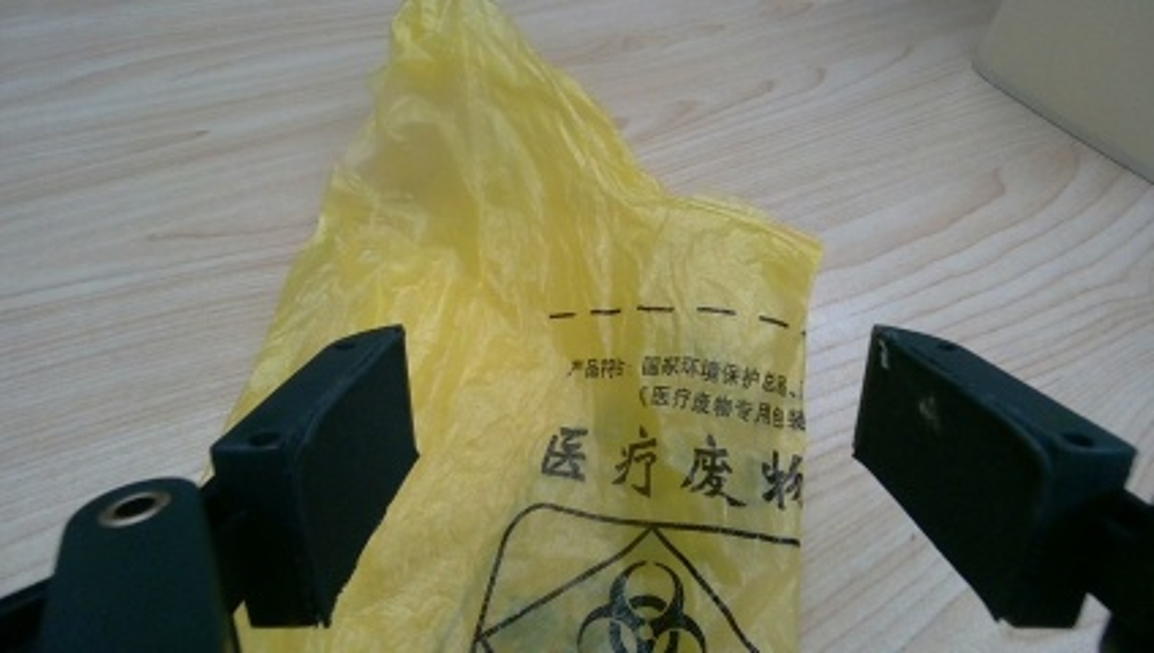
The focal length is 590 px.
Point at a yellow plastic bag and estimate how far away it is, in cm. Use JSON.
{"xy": [545, 287], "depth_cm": 18.7}
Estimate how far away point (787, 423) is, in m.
0.153
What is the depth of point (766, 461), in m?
0.147
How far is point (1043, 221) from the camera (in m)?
0.236
